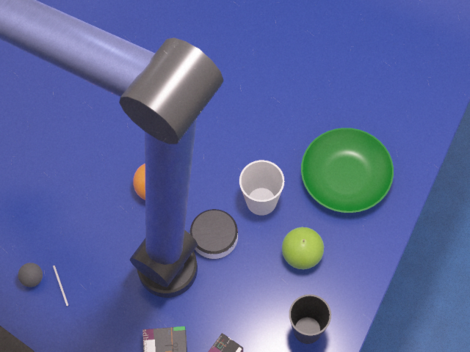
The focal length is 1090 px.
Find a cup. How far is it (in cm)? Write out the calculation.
Pixel: (309, 317)
Endpoints: (294, 335), (322, 298)
Size in the image = √((322 − 294)² + (335 − 298)²) = 46 px
Actual size ≈ 7.8 cm
Distance = focal length × actual size / size in the image = 1090 × 7.8 / 46 = 184.8 cm
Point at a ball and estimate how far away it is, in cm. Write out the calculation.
Pixel: (30, 274)
Endpoints: (21, 283), (38, 266)
Size in the image = √((38 − 21)² + (283 − 266)²) = 24 px
Actual size ≈ 4.2 cm
Distance = focal length × actual size / size in the image = 1090 × 4.2 / 24 = 190.8 cm
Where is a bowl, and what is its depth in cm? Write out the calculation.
Pixel: (347, 170)
Endpoints: (301, 170), (393, 170)
Size in the image = 393 − 301 = 92 px
Actual size ≈ 16.6 cm
Distance = focal length × actual size / size in the image = 1090 × 16.6 / 92 = 196.7 cm
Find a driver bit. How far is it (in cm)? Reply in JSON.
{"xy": [60, 285], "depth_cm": 192.3}
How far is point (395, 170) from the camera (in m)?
2.004
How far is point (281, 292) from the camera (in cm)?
191.7
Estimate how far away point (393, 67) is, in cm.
208.7
